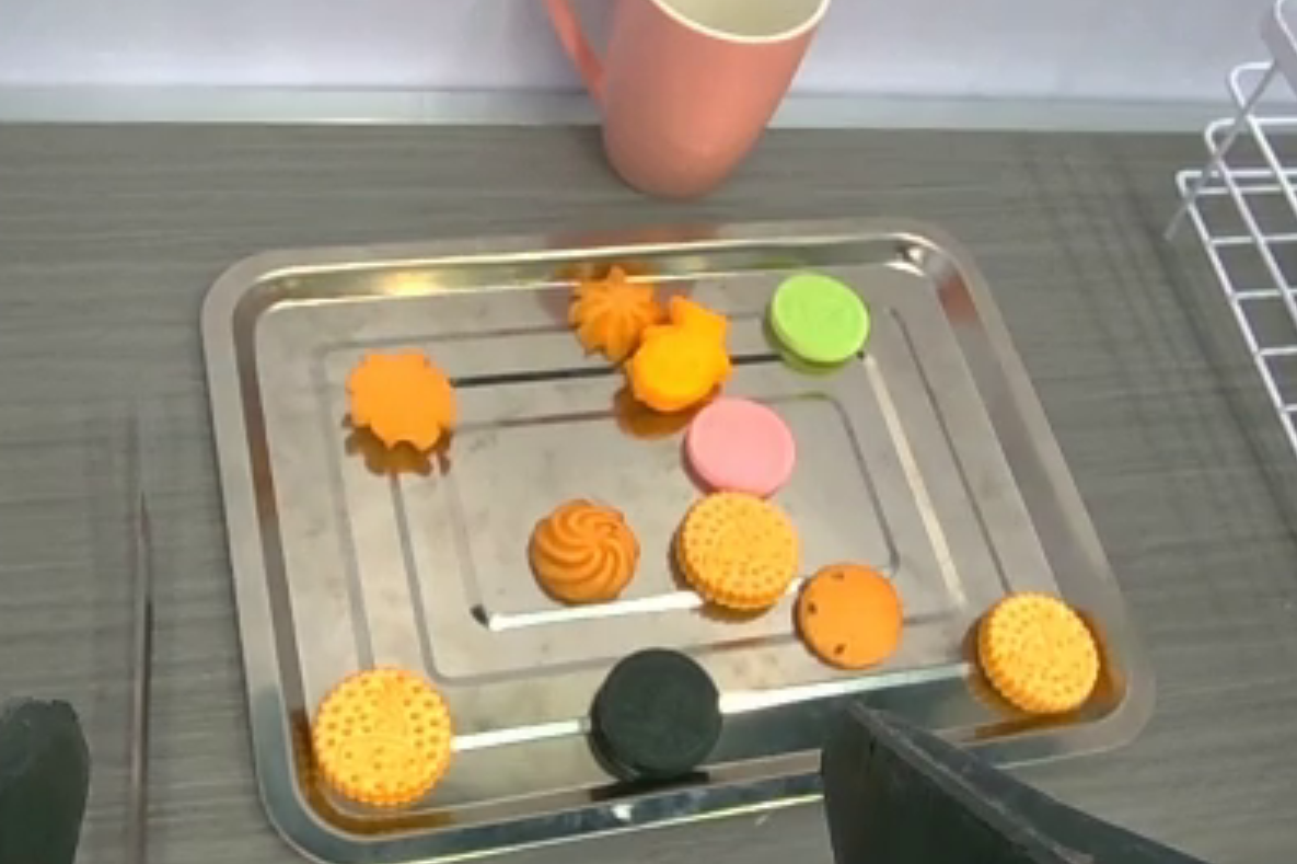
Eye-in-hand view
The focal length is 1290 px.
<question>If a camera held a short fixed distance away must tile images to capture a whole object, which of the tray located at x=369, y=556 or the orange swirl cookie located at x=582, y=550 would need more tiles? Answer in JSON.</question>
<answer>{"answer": "the tray"}</answer>
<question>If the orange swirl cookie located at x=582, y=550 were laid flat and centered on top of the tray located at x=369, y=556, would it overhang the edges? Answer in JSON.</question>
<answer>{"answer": "no"}</answer>
